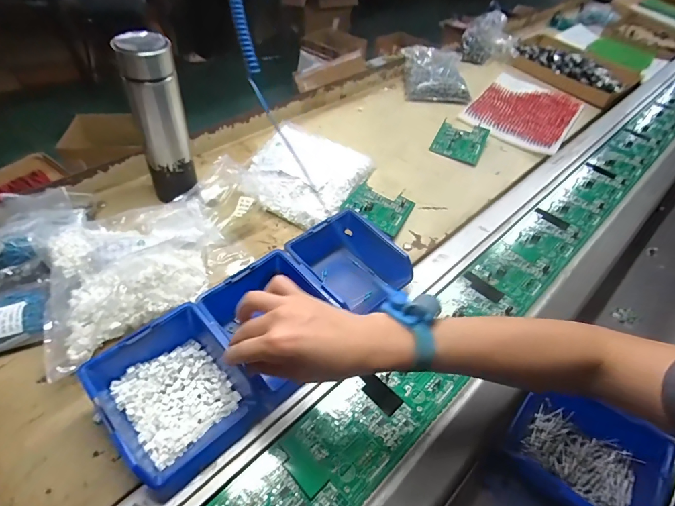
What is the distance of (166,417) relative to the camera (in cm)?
38.0

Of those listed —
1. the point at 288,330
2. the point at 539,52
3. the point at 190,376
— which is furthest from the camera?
the point at 539,52

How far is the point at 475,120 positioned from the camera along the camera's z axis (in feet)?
2.728

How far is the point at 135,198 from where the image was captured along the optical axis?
0.584m

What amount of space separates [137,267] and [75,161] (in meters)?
1.188

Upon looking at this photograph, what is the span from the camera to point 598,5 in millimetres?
1230

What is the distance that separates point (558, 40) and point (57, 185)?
131.4 cm

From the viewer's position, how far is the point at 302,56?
2.342 m

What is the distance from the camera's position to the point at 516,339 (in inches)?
12.88

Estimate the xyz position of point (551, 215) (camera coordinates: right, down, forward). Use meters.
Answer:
(0.359, -0.063, 0.643)

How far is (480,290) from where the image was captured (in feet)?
1.742

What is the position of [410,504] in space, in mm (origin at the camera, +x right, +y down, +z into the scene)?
(66, 225, 342)

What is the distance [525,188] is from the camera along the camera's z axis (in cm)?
67.6

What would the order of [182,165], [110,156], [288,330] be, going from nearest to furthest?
[288,330] → [182,165] → [110,156]

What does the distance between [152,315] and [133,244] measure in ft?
0.307

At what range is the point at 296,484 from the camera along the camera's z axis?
35.8 cm

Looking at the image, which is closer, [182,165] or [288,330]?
[288,330]

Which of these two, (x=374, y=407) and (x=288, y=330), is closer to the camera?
(x=288, y=330)

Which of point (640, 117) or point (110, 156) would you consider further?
point (110, 156)

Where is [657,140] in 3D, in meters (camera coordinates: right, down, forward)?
(0.680, -0.239, 0.813)

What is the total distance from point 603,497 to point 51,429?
1.804ft

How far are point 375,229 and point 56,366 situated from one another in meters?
0.382

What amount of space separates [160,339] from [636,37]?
1.555m
